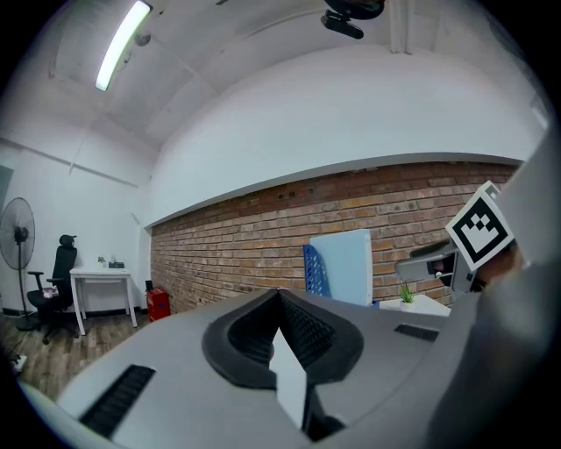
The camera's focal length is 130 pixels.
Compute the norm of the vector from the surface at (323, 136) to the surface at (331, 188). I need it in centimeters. approximately 29.6 centimeters
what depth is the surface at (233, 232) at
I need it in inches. approximately 36.8 inches
